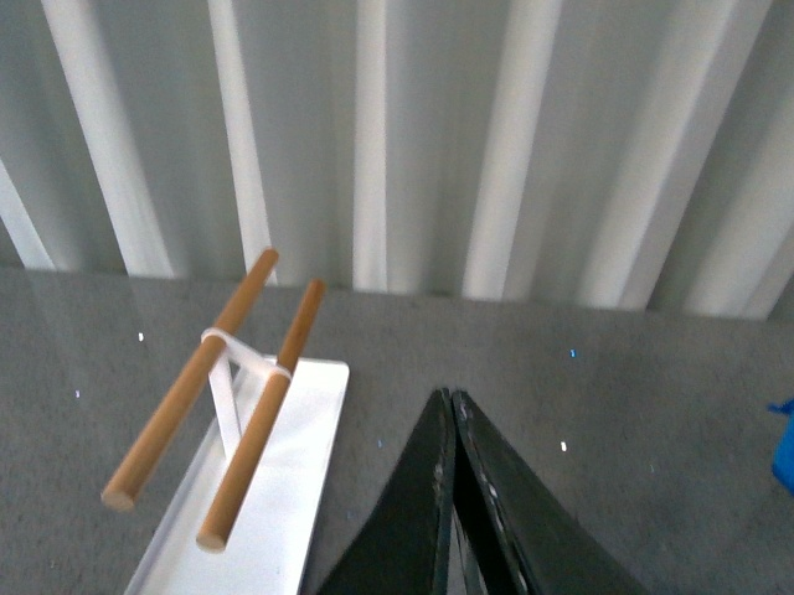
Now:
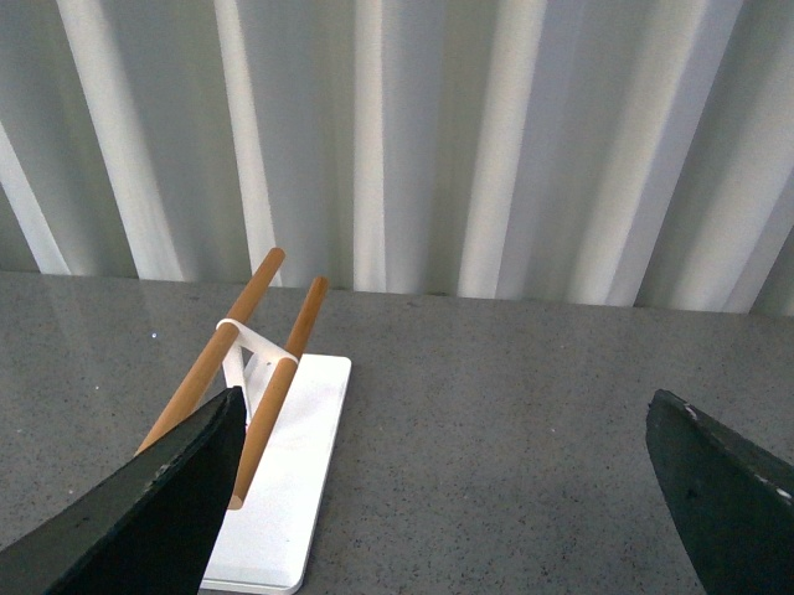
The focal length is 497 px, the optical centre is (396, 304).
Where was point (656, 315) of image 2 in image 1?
[670, 320]
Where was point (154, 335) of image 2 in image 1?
[141, 337]
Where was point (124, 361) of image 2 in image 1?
[108, 365]
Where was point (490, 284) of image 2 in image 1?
[496, 285]
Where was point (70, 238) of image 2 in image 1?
[54, 232]
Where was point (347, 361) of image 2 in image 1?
[346, 367]
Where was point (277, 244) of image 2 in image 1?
[272, 243]
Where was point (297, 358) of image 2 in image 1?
[289, 372]
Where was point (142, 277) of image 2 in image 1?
[130, 273]
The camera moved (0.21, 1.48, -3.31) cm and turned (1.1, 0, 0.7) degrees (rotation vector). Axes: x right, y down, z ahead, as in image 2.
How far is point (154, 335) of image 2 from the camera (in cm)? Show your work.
Match in image 1: (141, 337)
Lens distortion: small
Without the rotation = (141, 337) rotated by (-1.1, 0, -0.7) degrees = (141, 350)
Parallax in y = 350 − 335 = 15 px
Pixels from centre = 350 − 304 = 46 px
Depth = (focal length × move down − pixels from centre × move ahead) ÷ parallax = (497 × 1.48 − 46 × (-3.31)) ÷ 15 = (735.56 − (-152.26)) ÷ 15 = 887.82 ÷ 15 = 59.2 cm
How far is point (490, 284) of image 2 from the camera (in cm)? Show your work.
Match in image 1: (496, 285)
Lens distortion: small
Without the rotation = (496, 285) rotated by (-1.1, 0, -0.7) degrees = (496, 293)
Parallax in y = 293 − 284 = 9 px, too small to triangulate
Depth ≈ 68.5 cm
